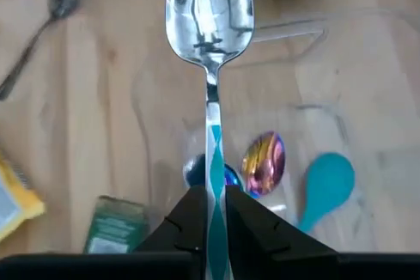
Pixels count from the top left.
the iridescent spoon seen at (263, 162) camera range: 22.9 centimetres.
the iridescent spoon seen at (263, 162) real width: 3.5 centimetres.
length of the iridescent spoon seen at (263, 162): 5.2 centimetres.
depth reading for the teal-handled spoon seen at (210, 44): 11.0 centimetres.
